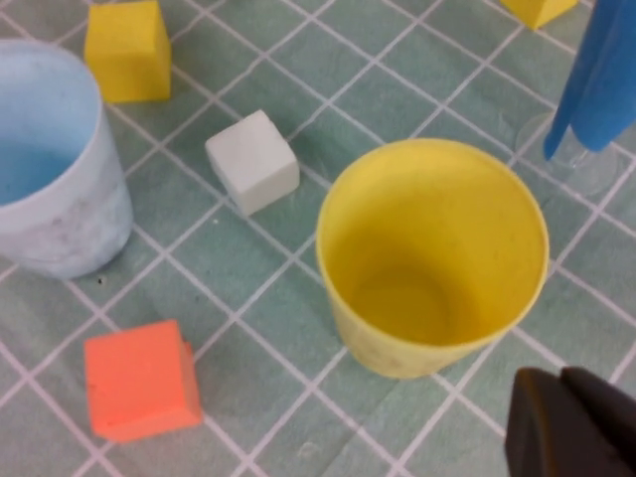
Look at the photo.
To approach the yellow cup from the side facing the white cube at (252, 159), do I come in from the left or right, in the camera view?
left
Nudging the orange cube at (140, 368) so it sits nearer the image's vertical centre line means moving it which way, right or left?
right
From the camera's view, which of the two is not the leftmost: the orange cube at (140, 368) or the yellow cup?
the yellow cup
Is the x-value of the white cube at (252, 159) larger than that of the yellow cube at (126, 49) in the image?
yes
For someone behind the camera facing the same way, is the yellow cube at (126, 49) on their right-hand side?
no
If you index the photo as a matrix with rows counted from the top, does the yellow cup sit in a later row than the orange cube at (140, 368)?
no
